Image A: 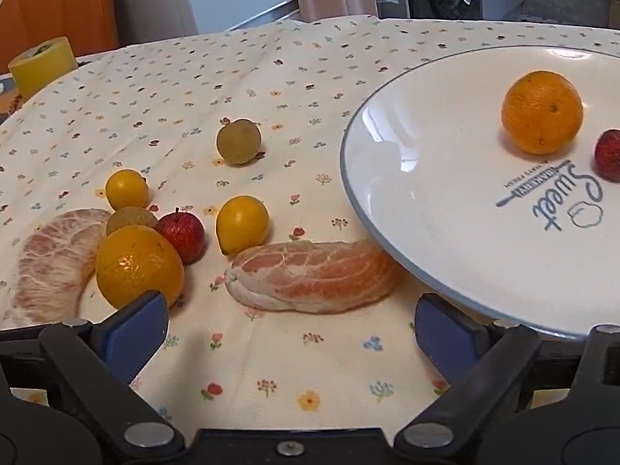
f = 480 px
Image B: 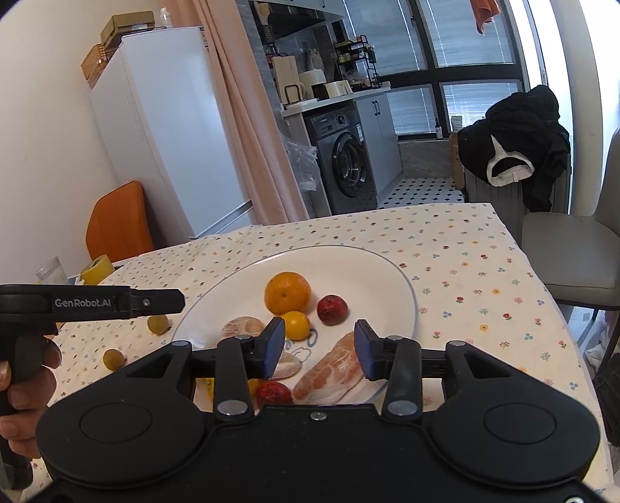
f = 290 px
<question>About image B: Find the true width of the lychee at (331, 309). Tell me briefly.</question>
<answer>2.5 centimeters, roughly.</answer>
